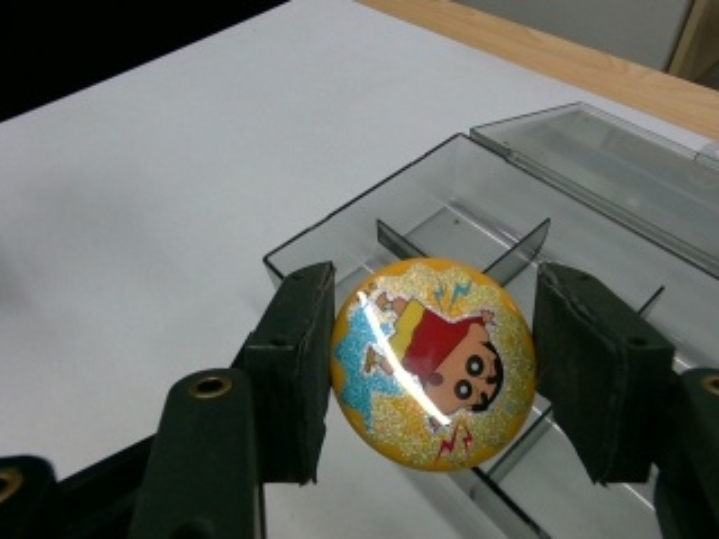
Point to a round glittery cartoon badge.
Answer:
(432,362)

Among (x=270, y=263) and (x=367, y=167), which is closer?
(x=270, y=263)

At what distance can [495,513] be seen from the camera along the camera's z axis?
0.16 meters

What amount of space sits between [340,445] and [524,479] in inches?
2.84

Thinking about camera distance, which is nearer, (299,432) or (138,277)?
(299,432)

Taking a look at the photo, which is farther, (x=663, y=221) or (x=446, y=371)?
(x=663, y=221)

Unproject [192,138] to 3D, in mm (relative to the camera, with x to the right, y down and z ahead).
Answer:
(-118, -93, 354)

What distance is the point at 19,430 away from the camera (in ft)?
0.72

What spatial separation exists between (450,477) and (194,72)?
0.38m

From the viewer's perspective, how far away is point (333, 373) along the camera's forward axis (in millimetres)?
89

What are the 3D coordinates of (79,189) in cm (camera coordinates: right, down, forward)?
(-18.1, -5.2, 32.8)

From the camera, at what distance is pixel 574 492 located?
0.567ft

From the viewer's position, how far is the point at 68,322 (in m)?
0.26

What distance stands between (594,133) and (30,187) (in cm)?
36.9

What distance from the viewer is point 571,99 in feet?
1.10

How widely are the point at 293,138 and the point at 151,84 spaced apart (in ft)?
0.52

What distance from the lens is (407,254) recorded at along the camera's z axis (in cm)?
24.1

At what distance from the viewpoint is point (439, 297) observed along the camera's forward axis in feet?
0.30
